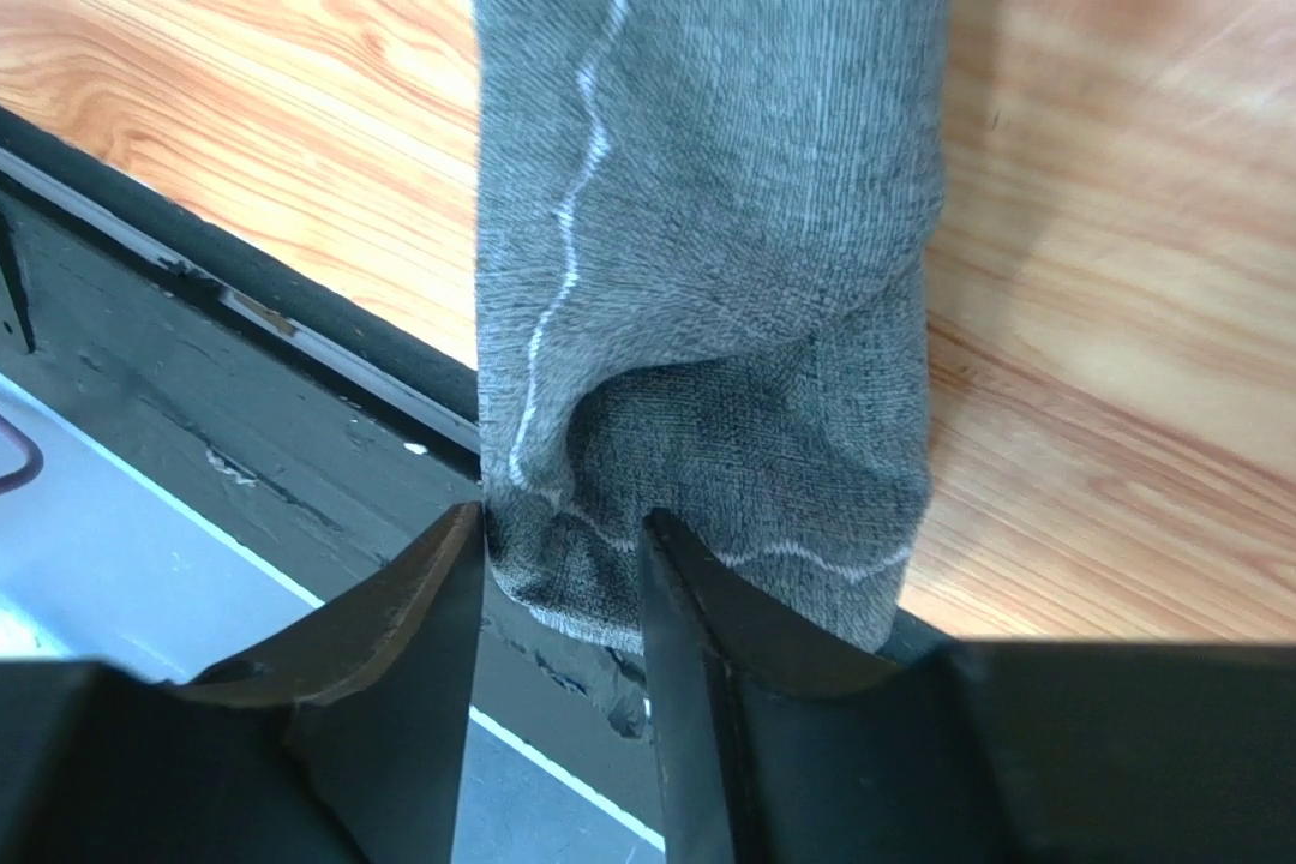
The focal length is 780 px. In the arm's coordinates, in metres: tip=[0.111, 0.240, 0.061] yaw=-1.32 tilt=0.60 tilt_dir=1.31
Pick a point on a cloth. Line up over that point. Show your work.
Cloth: at (711, 166)
Where the gripper would land: (557, 518)
Gap right in the image ≈ 0.015 m
Gap up in the image ≈ 0.063 m
Image right, in the arm's axes = (cos(yaw), sin(yaw)) = (cos(-1.32), sin(-1.32)) = (0.248, -0.969)
Image up, in the arm's axes = (-sin(yaw), cos(yaw)) = (0.969, 0.248)
Move = gap right * image right + gap up * image up = 0.015 * (0.248, -0.969) + 0.063 * (0.969, 0.248) = (0.065, 0.001) m
Goal = tip + move = (0.111, 0.240) + (0.065, 0.001) = (0.176, 0.241) m
Length of the move = sqrt(0.065^2 + 0.001^2) = 0.065 m
Lined up already (within 0.02 m)? 0.065 >= 0.02, so no
